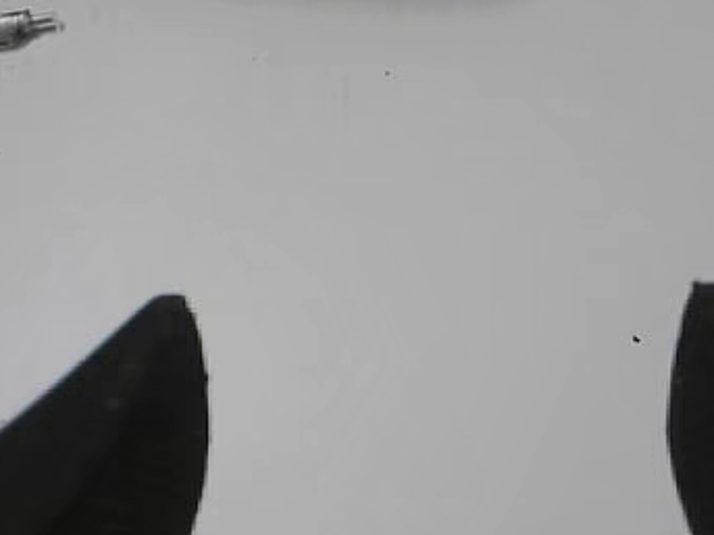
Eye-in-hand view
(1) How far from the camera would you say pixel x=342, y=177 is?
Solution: 16.5 in
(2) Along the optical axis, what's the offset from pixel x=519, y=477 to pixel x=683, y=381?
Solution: -9.3 in
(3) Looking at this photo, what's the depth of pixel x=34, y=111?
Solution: 17.1 in
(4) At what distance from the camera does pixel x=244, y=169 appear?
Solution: 16.6 in
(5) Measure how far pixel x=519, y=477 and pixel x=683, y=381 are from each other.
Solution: 9.6 in
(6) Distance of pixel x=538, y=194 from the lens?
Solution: 16.3 in
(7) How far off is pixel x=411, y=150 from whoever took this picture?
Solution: 16.8 in
